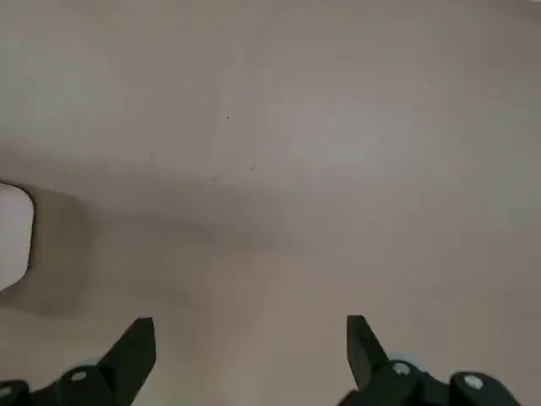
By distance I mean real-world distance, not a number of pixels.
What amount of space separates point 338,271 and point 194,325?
0.969 feet

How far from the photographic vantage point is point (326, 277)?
1.991 feet

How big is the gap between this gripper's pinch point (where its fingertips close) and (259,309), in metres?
0.49

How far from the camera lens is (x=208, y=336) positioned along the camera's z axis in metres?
0.64

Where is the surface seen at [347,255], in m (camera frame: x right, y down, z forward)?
(0.139, 0.094, 0.599)

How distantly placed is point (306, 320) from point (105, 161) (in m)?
0.48

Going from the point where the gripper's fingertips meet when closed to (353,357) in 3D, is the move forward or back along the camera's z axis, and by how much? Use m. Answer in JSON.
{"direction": "back", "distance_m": 0.031}

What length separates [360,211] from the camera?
0.58 metres

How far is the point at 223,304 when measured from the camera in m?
0.62

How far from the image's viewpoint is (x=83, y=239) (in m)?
0.62

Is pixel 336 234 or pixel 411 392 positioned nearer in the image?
pixel 411 392

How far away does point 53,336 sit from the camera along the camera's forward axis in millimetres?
643

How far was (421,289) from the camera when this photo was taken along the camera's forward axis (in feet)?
1.98

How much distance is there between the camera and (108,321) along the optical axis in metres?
0.64

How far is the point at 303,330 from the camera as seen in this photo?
624mm

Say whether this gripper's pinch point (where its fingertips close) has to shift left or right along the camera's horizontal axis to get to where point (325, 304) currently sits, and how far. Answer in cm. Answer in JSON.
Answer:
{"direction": "right", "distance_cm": 10.9}

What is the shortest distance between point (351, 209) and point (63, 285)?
0.57 m

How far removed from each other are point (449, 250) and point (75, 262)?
0.70 meters

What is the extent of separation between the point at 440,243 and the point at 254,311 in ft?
1.20

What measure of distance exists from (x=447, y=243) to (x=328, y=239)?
8.47 inches

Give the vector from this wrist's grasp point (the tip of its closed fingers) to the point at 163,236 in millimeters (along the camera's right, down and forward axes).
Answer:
(-192, 5, 451)

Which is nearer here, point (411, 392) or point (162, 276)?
point (411, 392)

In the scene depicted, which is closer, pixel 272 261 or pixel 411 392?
pixel 411 392

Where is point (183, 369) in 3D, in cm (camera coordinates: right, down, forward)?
(-17.7, 32.9, 64.8)

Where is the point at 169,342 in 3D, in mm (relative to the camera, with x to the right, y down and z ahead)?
(-201, 272, 640)
